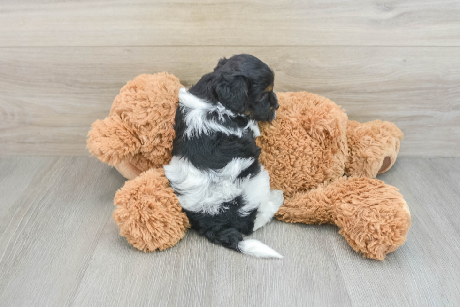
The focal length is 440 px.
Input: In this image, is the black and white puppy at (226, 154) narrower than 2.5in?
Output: No.
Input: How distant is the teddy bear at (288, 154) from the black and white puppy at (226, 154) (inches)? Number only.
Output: 4.2
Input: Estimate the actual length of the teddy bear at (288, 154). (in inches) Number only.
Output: 17.9
